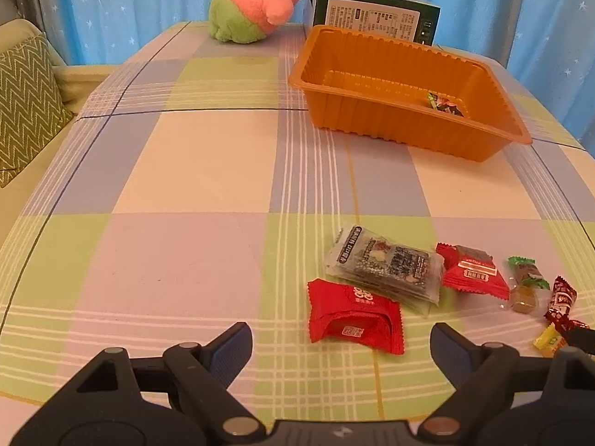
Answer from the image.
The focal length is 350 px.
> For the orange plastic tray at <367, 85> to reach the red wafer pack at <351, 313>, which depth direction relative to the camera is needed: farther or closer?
Closer
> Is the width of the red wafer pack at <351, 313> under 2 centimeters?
No
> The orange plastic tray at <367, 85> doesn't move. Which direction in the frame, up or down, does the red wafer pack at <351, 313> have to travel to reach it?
Up
